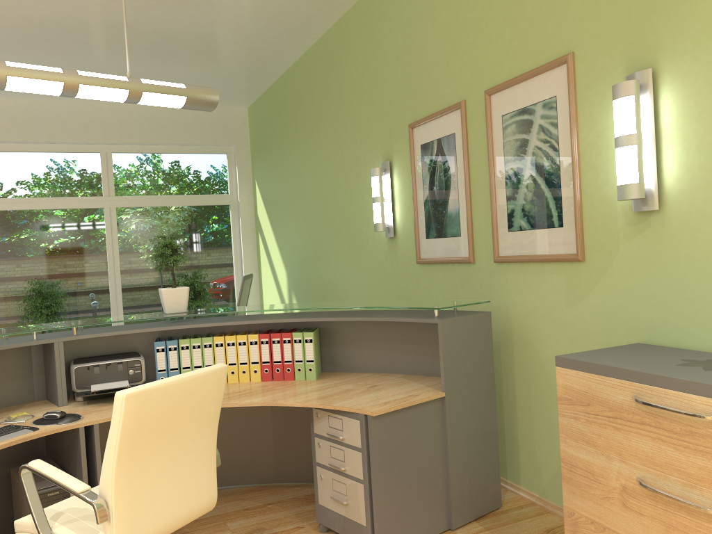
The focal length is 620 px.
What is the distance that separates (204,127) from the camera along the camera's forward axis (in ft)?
26.9

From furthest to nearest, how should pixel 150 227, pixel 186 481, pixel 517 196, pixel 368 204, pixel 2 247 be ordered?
pixel 150 227
pixel 2 247
pixel 368 204
pixel 517 196
pixel 186 481

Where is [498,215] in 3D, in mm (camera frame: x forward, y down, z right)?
(3543, -298, 817)

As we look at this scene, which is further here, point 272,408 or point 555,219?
point 272,408

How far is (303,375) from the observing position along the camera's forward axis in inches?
142

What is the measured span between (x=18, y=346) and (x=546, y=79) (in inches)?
119

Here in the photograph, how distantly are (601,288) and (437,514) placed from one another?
1366mm

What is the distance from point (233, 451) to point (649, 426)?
2.61 meters

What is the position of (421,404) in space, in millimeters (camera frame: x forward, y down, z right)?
(3023, 673, 319)

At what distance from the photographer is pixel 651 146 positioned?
254 centimetres

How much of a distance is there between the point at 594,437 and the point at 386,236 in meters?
2.70

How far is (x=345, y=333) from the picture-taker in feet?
12.4

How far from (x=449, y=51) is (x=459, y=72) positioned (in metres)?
0.19

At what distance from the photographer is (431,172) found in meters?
4.18

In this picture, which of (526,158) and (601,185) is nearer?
(601,185)

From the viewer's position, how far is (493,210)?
140 inches

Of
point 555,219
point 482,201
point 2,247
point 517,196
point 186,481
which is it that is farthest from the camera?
point 2,247

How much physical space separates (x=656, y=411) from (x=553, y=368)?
1.14 metres

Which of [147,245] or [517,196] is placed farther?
[147,245]

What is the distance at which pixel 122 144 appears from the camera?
788 centimetres

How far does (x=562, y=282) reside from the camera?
310 cm

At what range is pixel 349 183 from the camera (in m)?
5.46

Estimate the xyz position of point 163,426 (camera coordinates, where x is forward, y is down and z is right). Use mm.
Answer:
(2117, 548, -662)
